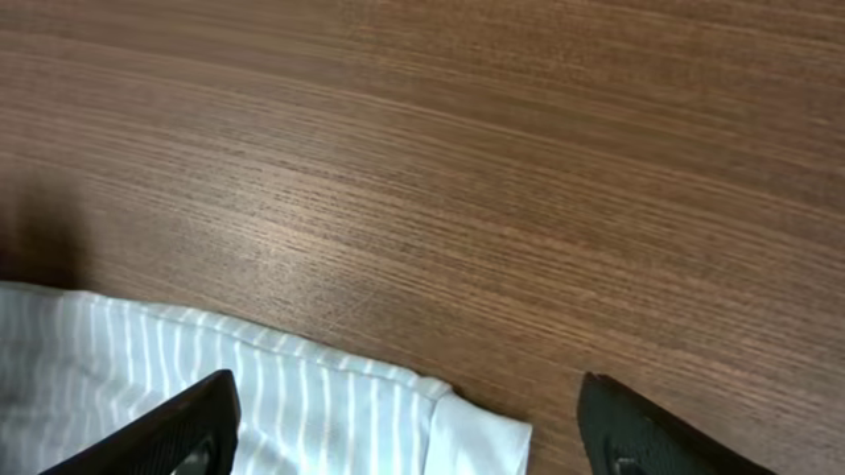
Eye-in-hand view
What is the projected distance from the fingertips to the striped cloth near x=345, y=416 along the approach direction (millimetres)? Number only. 53
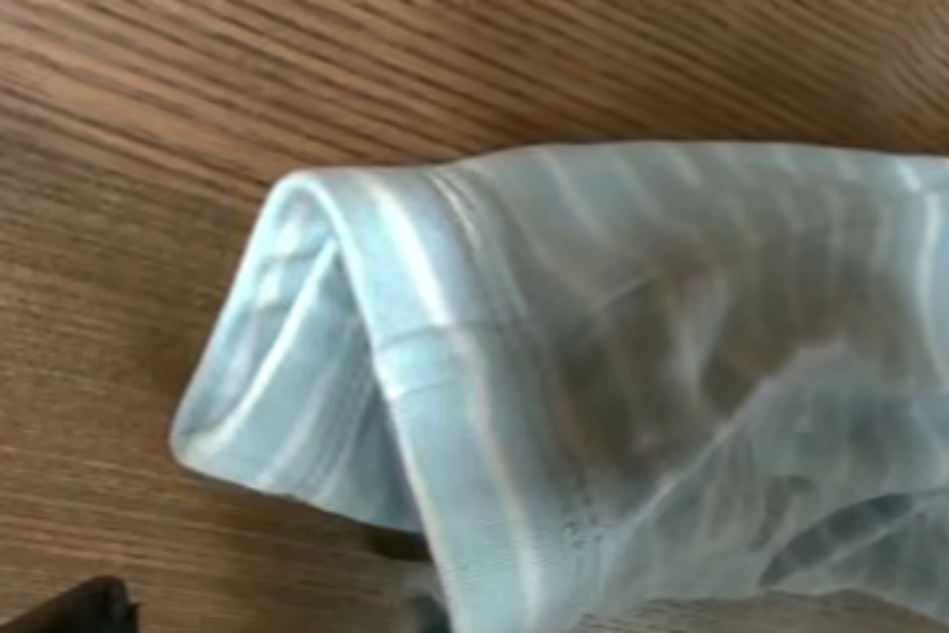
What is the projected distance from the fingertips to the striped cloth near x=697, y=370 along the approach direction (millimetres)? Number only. 62
